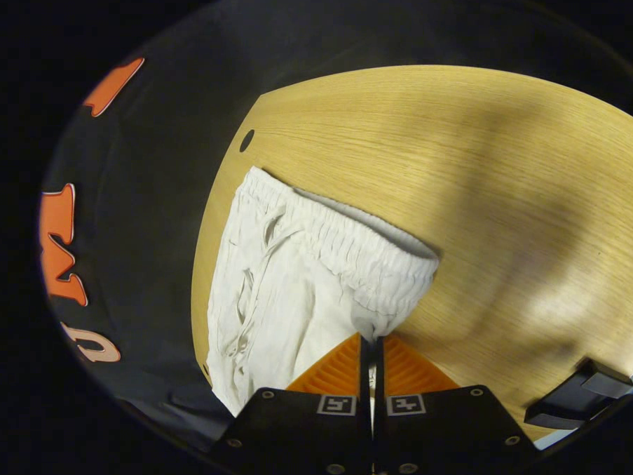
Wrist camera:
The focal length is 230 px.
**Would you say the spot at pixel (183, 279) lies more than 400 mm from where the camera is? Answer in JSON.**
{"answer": true}

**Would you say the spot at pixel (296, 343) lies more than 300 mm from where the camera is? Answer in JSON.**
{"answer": false}

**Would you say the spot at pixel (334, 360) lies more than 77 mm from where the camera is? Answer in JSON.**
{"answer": true}

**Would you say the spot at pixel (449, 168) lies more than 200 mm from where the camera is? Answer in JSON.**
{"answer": false}

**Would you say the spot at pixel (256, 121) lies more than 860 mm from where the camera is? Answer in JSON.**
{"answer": false}

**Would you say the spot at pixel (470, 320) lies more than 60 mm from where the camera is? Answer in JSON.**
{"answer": true}

